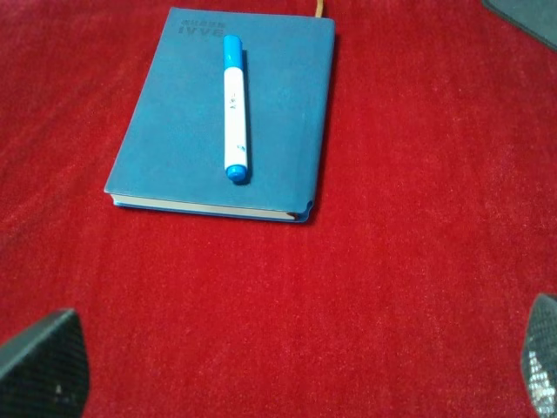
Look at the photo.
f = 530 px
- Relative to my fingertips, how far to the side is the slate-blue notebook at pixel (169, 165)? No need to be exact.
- Roughly 87 millimeters left for the slate-blue notebook.
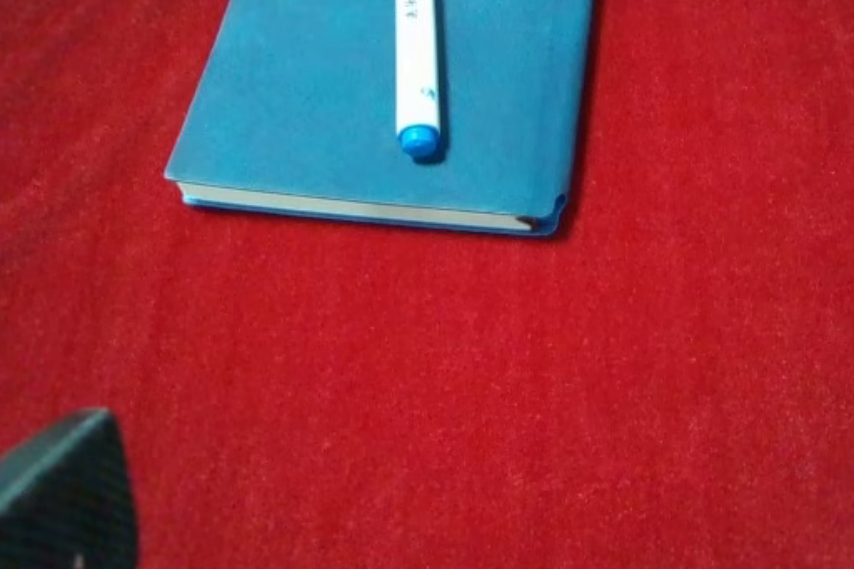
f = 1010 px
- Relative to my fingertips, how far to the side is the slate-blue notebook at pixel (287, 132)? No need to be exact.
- Roughly 88 millimeters left for the slate-blue notebook at pixel (287, 132).
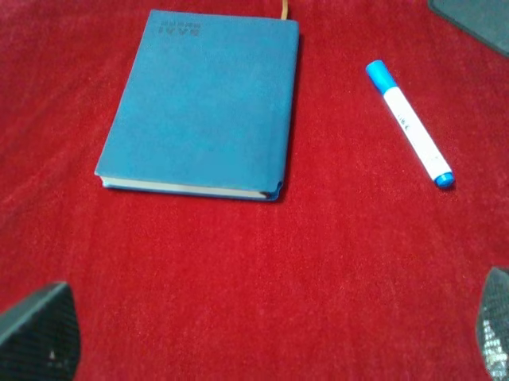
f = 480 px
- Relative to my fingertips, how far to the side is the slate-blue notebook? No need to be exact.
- Roughly 52 millimeters left for the slate-blue notebook.
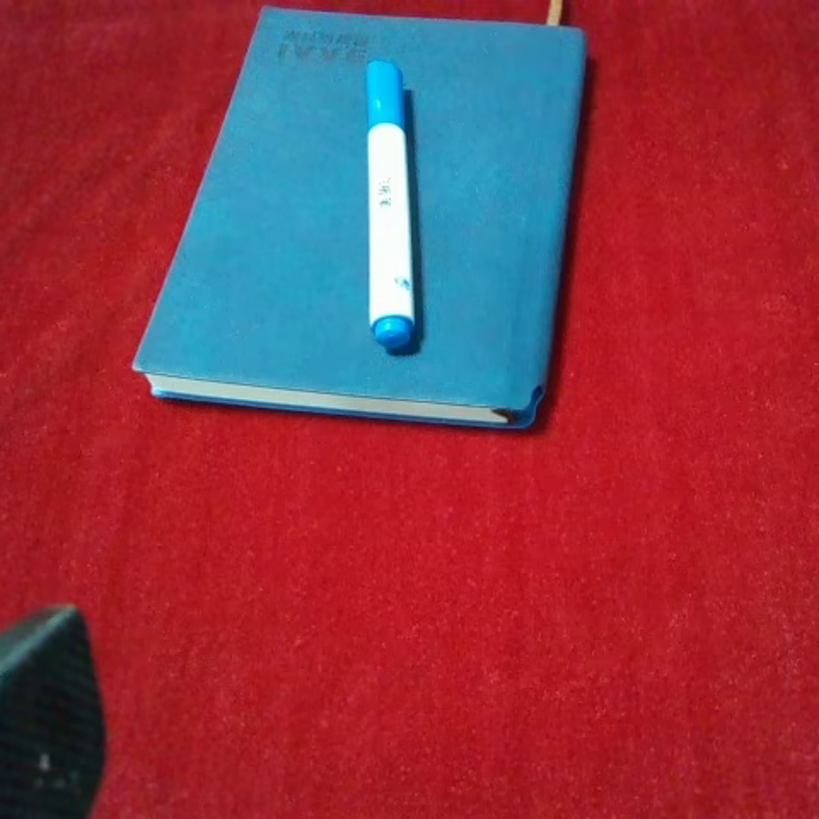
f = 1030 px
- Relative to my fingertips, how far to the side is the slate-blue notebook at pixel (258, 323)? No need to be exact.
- Roughly 88 millimeters left for the slate-blue notebook.
